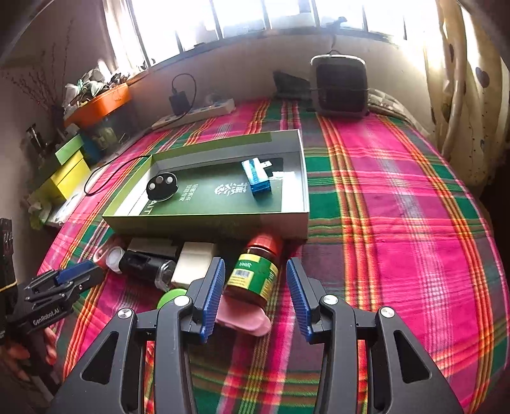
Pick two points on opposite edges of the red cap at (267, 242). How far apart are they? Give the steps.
Physical span ≈ 2.3 cm
Endpoints: (253, 237), (281, 248)
Span in pixels = √((281 − 253)² + (248 − 237)²) = 30 px
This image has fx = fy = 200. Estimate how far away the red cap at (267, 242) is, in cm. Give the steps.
Distance = focal length × physical span / span in pixels = 200 × 2.3 / 30 = 15.3 cm
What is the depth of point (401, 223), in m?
0.152
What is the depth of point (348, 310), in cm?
6.8
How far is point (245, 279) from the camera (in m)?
0.119
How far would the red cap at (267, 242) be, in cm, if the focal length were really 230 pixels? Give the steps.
Distance = focal length × physical span / span in pixels = 230 × 2.3 / 30 = 17.6 cm
